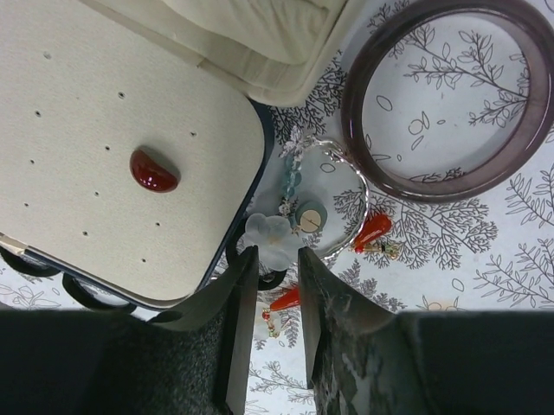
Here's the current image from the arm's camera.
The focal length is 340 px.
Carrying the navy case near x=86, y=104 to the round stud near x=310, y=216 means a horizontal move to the right in the frame.
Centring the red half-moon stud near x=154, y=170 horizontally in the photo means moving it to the right.
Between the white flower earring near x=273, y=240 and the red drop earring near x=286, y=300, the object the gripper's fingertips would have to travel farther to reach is the red drop earring.
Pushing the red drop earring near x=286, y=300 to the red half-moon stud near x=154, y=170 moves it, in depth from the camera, closer
